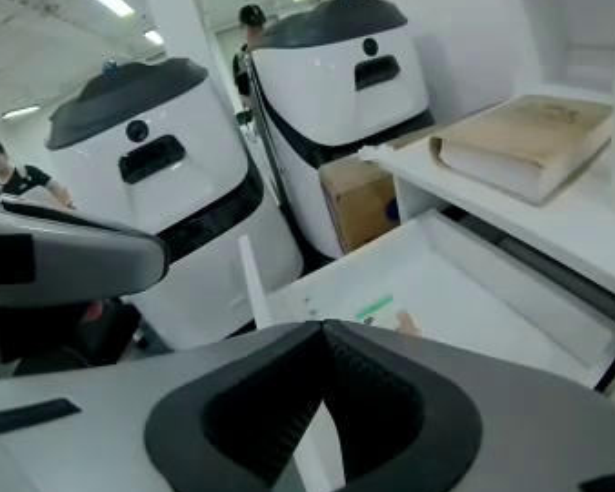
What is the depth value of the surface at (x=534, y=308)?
0.294 m
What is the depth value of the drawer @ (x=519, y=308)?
0.322 m
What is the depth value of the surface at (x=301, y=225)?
1.116 m
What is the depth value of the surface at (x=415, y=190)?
0.430 m
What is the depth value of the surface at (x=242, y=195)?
0.777 m
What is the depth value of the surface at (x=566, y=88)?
0.362 m
